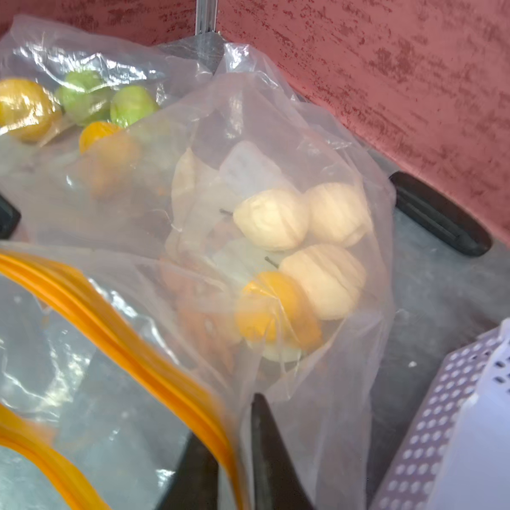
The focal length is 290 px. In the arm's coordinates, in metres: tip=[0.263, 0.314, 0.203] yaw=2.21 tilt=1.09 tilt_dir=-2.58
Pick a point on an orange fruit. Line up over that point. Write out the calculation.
Orange fruit: at (25, 110)
Going straight down, the gripper lands at: (236, 413)
Error right in the image ≈ -0.246 m
Error up in the image ≈ 0.321 m
Image right, in the arm's axes = (cos(yaw), sin(yaw)) = (cos(2.21), sin(2.21)) = (-0.597, 0.803)
Image up, in the arm's axes = (-sin(yaw), cos(yaw)) = (-0.803, -0.597)
Move = error right · image right + error up · image up = -0.246 · (-0.597, 0.803) + 0.321 · (-0.803, -0.597) = (-0.111, -0.389) m
New position = tip + move = (0.263, 0.314) + (-0.111, -0.389) = (0.152, -0.075) m
Length of the move = √((-0.111)² + (-0.389)²) = 0.405 m
Lined up to begin with (within 0.02 m)? 0.405 ≥ 0.02, so no
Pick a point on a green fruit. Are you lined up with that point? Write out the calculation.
Green fruit: at (133, 101)
Going straight down, the gripper lands at: (236, 413)
Error right in the image ≈ -0.120 m
Error up in the image ≈ 0.348 m
Image right, in the arm's axes = (cos(yaw), sin(yaw)) = (cos(2.21), sin(2.21)) = (-0.597, 0.803)
Image up, in the arm's axes = (-sin(yaw), cos(yaw)) = (-0.803, -0.597)
Move = error right · image right + error up · image up = -0.120 · (-0.597, 0.803) + 0.348 · (-0.803, -0.597) = (-0.208, -0.304) m
New position = tip + move = (0.263, 0.314) + (-0.208, -0.304) = (0.055, 0.010) m
Length of the move = √((-0.208)² + (-0.304)²) = 0.368 m
Lined up (within 0.02 m)? 0.368 ≥ 0.02, so no
